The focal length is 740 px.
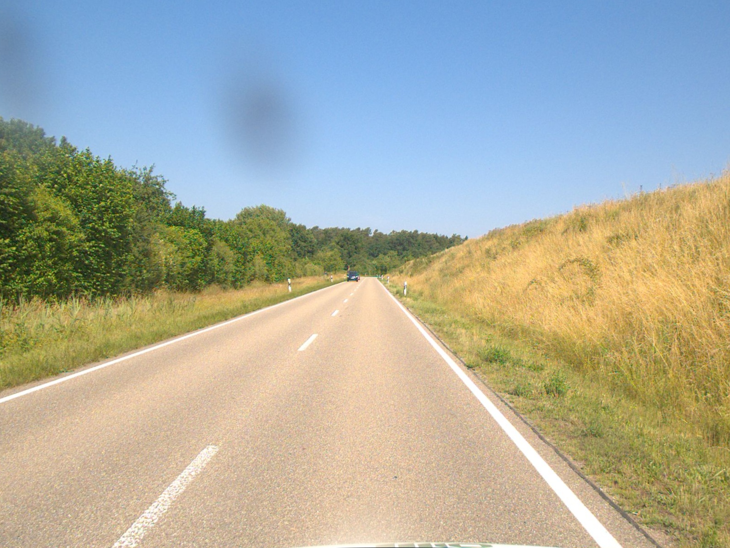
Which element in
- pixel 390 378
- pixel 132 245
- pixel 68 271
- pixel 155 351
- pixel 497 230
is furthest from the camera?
pixel 497 230

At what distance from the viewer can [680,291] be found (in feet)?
40.4

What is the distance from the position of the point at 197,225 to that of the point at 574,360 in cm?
4371

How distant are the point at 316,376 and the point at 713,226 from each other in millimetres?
10509

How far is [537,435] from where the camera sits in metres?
7.01

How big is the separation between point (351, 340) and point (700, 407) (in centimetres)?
950

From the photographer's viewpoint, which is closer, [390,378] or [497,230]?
[390,378]

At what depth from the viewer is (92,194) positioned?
32.8 metres

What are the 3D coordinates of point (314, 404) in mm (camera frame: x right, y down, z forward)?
(-589, 1437, 8568)

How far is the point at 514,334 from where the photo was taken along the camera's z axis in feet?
60.3

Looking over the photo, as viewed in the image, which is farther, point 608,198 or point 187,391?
point 608,198

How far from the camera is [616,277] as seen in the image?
16565 mm

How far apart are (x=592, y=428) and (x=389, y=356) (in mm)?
6465

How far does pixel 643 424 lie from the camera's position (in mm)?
7750

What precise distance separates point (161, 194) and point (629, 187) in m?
51.1

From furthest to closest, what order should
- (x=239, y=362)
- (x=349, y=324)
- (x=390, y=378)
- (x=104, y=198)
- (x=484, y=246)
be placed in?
(x=484, y=246), (x=104, y=198), (x=349, y=324), (x=239, y=362), (x=390, y=378)

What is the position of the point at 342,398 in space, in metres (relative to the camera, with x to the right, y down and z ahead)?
(-0.27, 1.46, 9.07)

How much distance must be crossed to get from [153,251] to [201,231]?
12.4 metres

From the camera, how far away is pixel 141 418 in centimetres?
764

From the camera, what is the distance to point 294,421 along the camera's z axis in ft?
24.9

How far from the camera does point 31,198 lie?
86.1ft

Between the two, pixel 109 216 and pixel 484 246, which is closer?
pixel 109 216

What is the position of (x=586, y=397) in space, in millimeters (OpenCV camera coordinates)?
(2801, 1488, 9228)
